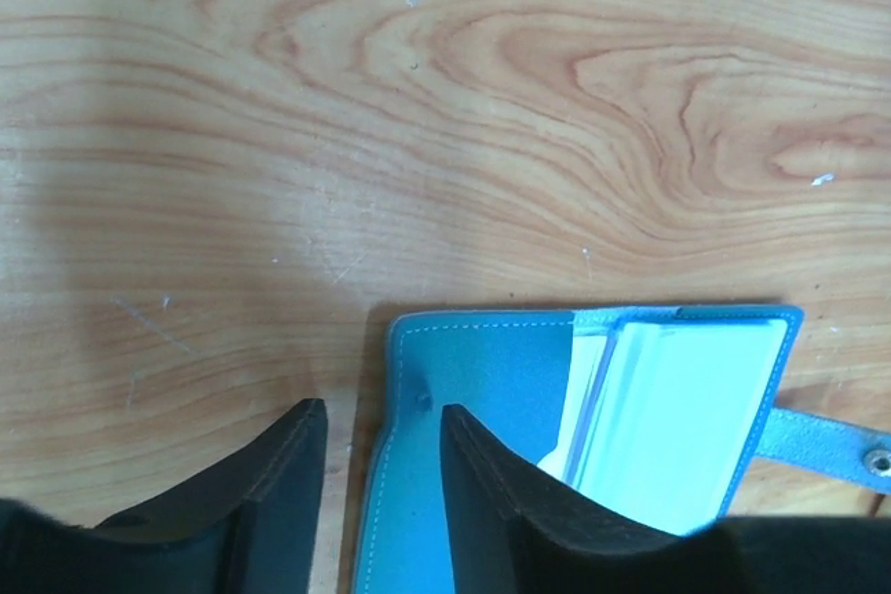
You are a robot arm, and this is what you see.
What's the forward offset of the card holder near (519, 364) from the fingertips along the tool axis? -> about 0.018 m
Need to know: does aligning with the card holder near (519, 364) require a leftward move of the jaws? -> no
